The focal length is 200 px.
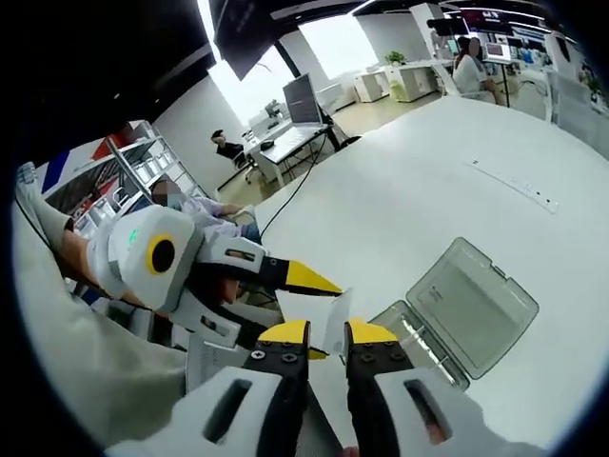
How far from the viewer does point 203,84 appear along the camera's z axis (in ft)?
9.275

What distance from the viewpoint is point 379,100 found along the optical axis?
373.1cm

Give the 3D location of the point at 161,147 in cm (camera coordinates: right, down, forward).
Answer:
(-242.7, -128.6, 214.4)

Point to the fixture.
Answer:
[411, 335]

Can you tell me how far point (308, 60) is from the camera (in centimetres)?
322.8

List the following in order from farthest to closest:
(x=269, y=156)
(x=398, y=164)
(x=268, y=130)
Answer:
(x=268, y=130) > (x=269, y=156) > (x=398, y=164)

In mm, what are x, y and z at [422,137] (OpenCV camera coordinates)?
(365, -332, 588)

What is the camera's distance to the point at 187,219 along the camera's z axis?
12.6 centimetres

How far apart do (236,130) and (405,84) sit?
354.0 centimetres

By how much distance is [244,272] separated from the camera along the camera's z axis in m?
0.148

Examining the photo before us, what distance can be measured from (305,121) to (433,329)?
925mm

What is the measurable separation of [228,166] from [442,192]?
4538 mm

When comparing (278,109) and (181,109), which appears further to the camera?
(181,109)

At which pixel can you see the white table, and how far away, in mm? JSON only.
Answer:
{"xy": [447, 181], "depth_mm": 409}

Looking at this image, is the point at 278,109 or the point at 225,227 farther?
the point at 278,109

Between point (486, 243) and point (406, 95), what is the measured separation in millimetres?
3884

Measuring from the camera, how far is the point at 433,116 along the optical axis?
66.7 centimetres

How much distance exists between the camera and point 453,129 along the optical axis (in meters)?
0.543

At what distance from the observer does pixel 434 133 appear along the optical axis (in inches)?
22.60
